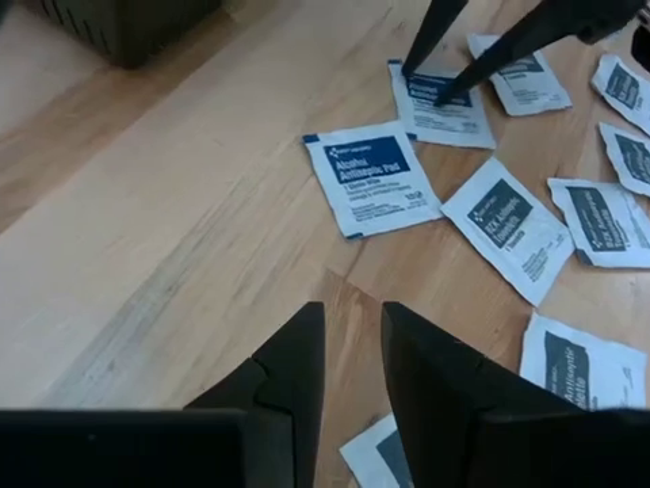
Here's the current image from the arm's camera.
Q1. If the small white printed packet located at (x=531, y=92) must end up exactly halfway across the photo, which way does it travel, right or left?
A1. left

Q2. If the image is revealed gradually from the bottom up, which of the alcohol pad packet located at (x=383, y=201) or the small white printed packet located at (x=531, y=92) appears first?
A2. the alcohol pad packet

Q3. If the alcohol pad packet located at (x=383, y=201) were shoved sideways into the small white printed packet located at (x=531, y=92), which side of the alcohol pad packet located at (x=383, y=201) would take the hit, left or right, as the camera sees it?
A3. right

